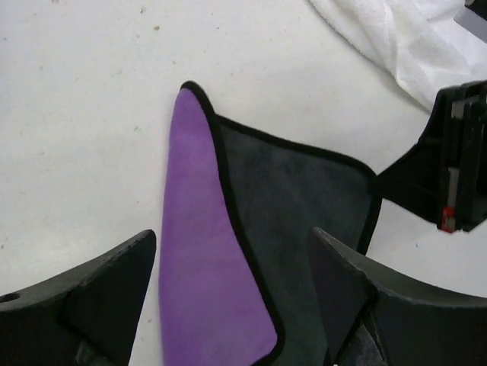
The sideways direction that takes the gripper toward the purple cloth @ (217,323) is left.
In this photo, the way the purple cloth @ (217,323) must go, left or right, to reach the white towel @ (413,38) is right.
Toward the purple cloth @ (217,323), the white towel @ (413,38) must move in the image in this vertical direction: down.
